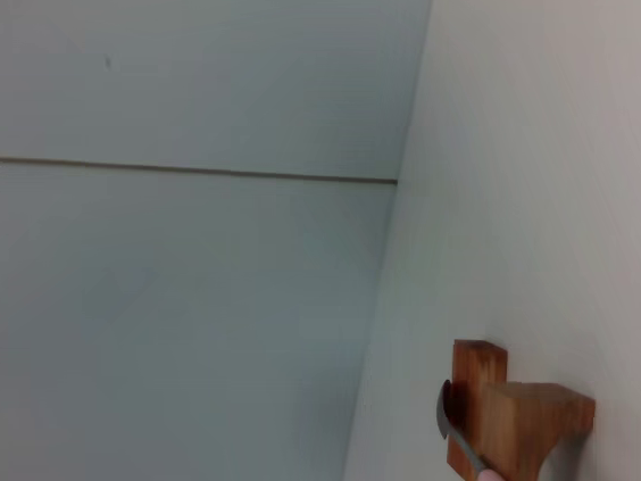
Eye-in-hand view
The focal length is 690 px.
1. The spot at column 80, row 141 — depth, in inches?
19.5 inches.
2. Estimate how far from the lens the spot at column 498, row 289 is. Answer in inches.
13.3 inches.
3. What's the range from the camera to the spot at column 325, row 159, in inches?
20.9 inches.
